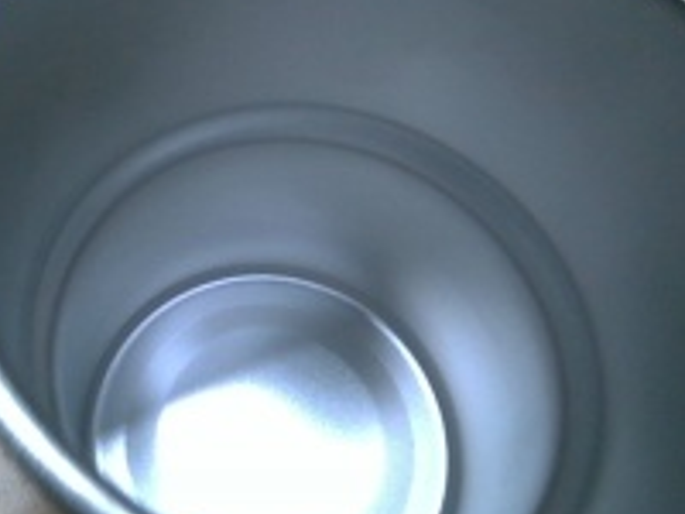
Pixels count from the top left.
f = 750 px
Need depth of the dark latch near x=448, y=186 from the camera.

No dark latch in view.

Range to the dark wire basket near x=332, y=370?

Dark wire basket not found.

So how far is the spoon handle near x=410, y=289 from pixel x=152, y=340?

Not in frame.

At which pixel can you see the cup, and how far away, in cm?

x=395, y=255, 12.3cm

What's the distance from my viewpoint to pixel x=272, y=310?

13.0cm.

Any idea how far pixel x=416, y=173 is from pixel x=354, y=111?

1.4cm.

